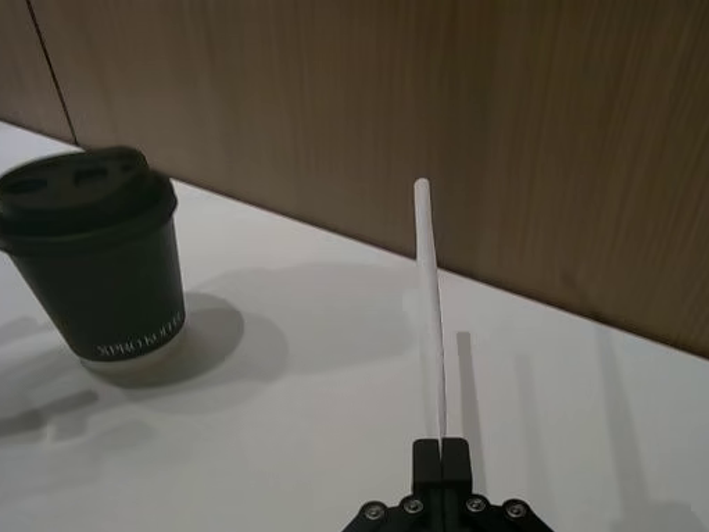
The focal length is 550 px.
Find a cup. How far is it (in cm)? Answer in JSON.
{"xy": [83, 221], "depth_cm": 24.9}
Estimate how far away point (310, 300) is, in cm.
37.6
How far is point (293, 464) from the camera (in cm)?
26.9
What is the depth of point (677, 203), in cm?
29.9
